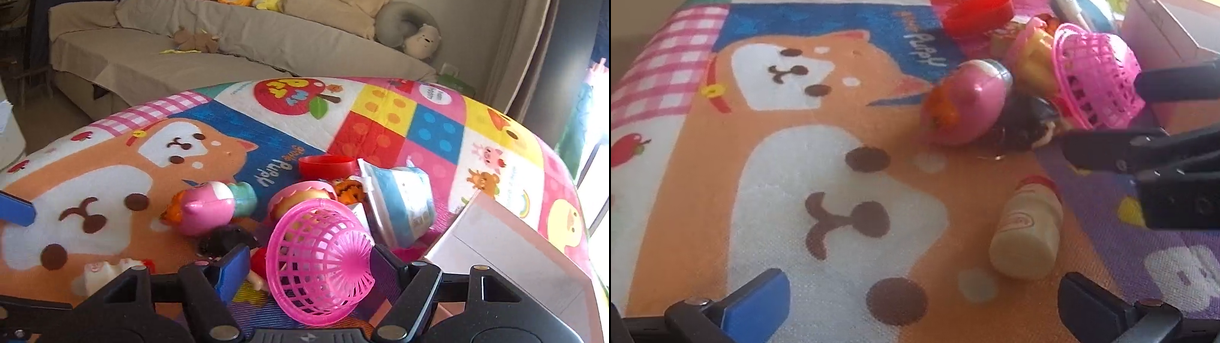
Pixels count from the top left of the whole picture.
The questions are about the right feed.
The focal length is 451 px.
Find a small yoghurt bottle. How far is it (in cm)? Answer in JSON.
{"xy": [1025, 233], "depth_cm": 16.1}
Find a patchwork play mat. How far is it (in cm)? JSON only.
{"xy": [824, 155], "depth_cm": 22.8}
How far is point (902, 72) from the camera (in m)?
0.31
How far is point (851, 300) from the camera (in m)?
0.16
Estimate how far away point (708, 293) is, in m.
0.15
